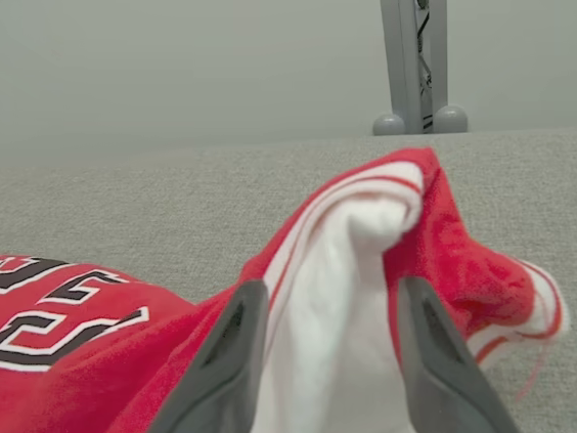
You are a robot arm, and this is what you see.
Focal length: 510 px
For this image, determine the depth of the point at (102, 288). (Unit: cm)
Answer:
19.1 cm
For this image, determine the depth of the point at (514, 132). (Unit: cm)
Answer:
29.3 cm
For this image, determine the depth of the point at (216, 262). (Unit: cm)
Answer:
23.6 cm
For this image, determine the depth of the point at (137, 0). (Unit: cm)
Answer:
57.5 cm
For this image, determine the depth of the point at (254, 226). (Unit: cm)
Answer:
25.4 cm
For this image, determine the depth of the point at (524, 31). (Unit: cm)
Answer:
51.2 cm
